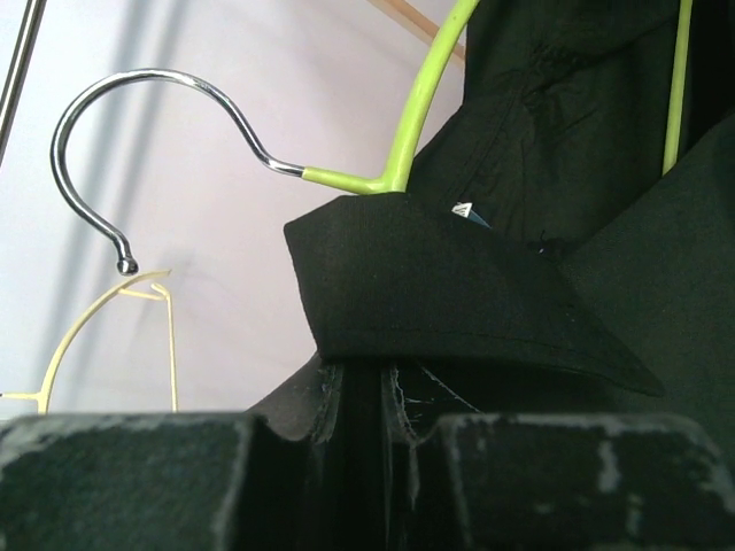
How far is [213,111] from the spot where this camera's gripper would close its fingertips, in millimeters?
569

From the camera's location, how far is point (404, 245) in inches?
4.32

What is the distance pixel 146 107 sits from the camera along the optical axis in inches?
22.65

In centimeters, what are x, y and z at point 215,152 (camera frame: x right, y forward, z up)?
(-22.3, 63.7, 17.8)

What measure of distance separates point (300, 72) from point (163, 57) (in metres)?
0.18

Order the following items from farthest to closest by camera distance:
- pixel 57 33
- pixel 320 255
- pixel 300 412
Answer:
1. pixel 57 33
2. pixel 320 255
3. pixel 300 412

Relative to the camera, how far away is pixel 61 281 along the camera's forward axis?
615 mm

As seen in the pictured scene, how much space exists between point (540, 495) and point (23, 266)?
2.397 feet

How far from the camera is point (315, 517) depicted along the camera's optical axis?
66mm

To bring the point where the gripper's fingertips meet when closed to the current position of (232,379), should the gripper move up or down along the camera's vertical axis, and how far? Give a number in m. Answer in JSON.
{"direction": "down", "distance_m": 0.169}

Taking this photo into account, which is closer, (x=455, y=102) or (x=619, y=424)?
(x=619, y=424)

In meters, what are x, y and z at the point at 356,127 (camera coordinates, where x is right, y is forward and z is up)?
(-0.023, 0.719, 0.239)

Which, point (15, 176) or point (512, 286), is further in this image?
point (15, 176)

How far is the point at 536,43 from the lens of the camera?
0.716ft

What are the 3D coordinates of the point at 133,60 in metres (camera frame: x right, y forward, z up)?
(-0.294, 0.548, 0.268)

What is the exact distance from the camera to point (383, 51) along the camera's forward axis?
2.252 feet

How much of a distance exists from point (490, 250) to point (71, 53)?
60.9 centimetres

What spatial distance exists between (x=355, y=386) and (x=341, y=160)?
66.6 centimetres

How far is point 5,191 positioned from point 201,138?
0.24 meters

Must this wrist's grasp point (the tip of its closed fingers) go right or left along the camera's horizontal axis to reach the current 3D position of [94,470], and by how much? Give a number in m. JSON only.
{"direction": "left", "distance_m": 0.018}

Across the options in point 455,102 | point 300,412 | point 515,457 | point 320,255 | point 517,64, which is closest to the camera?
point 515,457

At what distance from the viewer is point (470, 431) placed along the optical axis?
3.4 cm

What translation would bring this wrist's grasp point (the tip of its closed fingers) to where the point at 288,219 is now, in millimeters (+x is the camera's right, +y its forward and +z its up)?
(-132, 582, 111)

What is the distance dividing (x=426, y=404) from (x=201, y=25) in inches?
25.04

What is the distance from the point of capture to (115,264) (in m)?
0.64

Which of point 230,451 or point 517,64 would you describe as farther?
point 517,64

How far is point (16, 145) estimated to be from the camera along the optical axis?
1.743 feet
